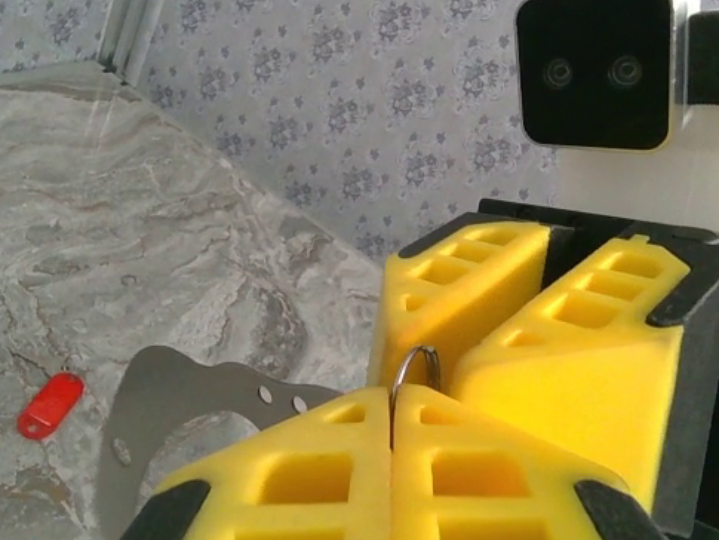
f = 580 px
<question>Could you estimate how far the red key near (55, 399) is from the fingertips of the gripper?
A. 79 mm
B. 354 mm
C. 168 mm
D. 38 mm</question>
<answer>B.</answer>
